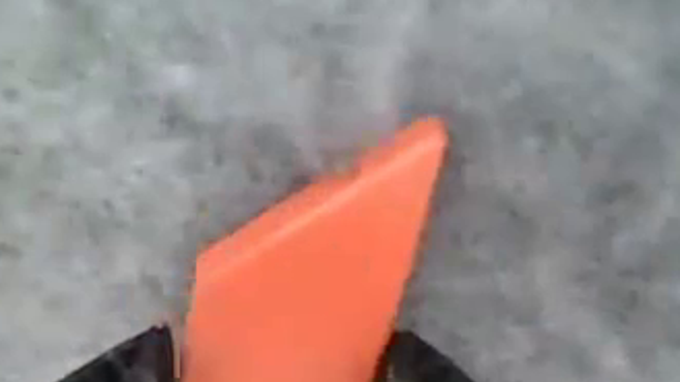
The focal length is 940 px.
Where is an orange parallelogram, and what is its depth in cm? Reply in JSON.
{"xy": [317, 261], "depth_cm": 11.0}
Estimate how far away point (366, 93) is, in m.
0.11
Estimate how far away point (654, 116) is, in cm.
11.0
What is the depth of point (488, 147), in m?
0.11
